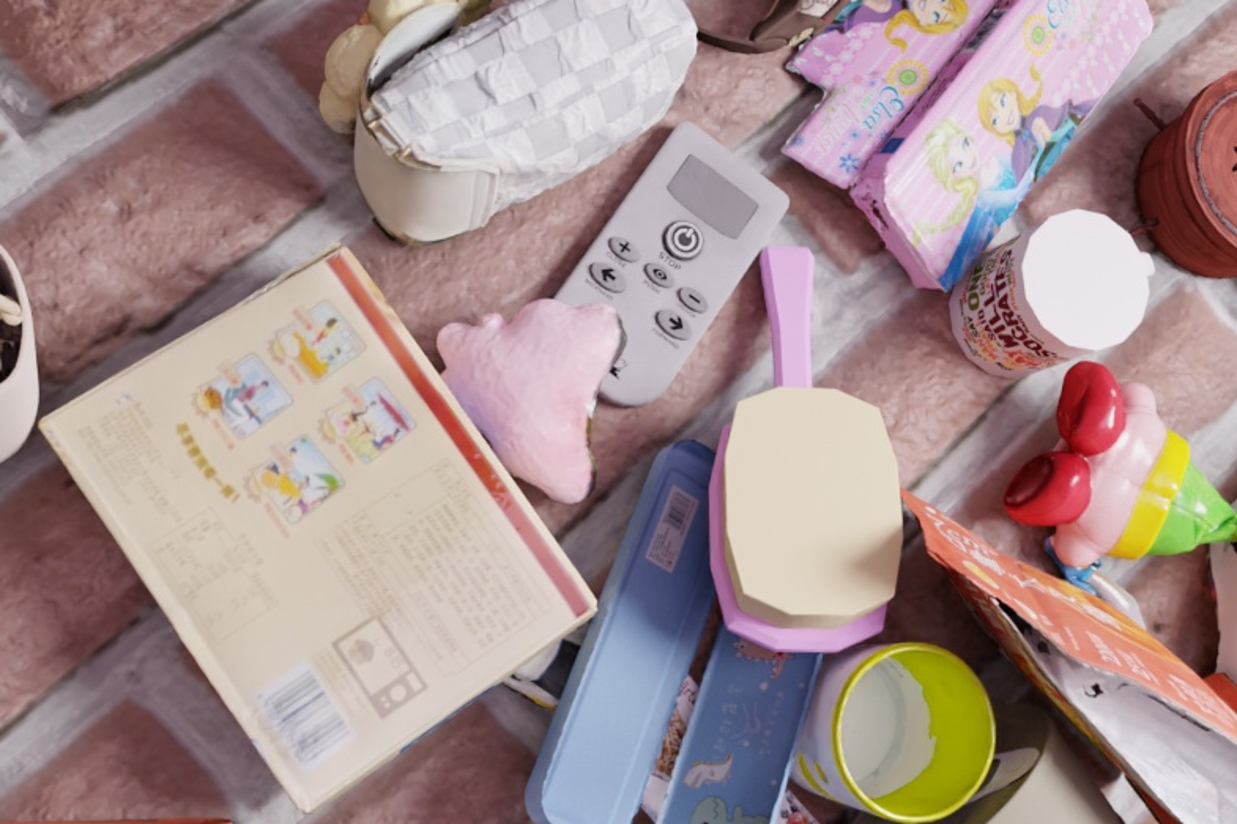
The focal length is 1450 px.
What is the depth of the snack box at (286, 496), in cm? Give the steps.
Endpoints: (184, 333), (452, 716)
True size ~ 21.1 cm
Apparent size = sqrt((452 - 184)**2 + (716 - 333)**2) = 467 px
Depth = focal length * true size / apparent size = 1450 * 21.1 / 467 = 65.5 cm
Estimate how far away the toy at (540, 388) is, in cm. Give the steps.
Endpoints: (552, 298), (552, 501)
True size ~ 9.9 cm
Apparent size = 501 - 298 = 203 px
Depth = focal length * true size / apparent size = 1450 * 9.9 / 203 = 70.7 cm
